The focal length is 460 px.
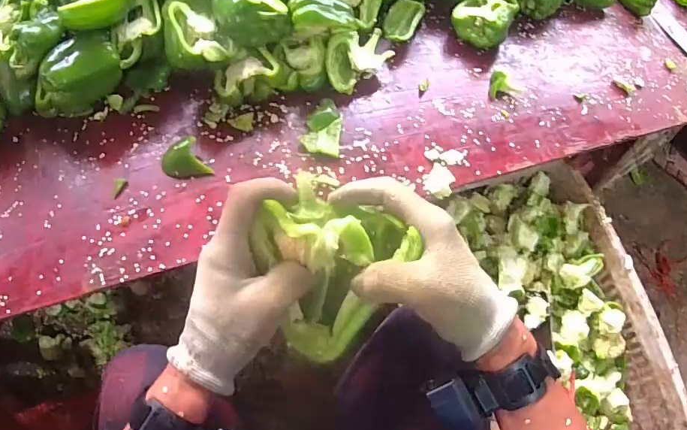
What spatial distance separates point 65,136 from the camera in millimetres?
518

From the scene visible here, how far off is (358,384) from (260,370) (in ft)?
1.360

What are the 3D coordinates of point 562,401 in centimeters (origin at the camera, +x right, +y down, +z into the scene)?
(16.6, 13.9, 30.0)

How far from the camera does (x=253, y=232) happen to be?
312 millimetres

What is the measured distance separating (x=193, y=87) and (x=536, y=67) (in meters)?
0.494

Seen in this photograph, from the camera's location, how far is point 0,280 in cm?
42.4

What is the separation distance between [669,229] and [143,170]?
1.131 meters

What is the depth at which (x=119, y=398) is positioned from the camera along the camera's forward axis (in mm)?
323

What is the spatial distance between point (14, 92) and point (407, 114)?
51.8cm

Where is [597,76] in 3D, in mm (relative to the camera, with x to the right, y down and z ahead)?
(411, -227, 644)

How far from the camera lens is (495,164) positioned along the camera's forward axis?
54.1cm

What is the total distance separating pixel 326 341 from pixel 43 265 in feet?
1.124

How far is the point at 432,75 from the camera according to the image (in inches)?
23.67

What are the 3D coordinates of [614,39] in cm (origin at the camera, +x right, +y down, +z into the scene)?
(50.3, -32.9, 70.8)

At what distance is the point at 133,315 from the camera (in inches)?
29.64

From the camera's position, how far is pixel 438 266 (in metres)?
0.304

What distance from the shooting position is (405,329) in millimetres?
391
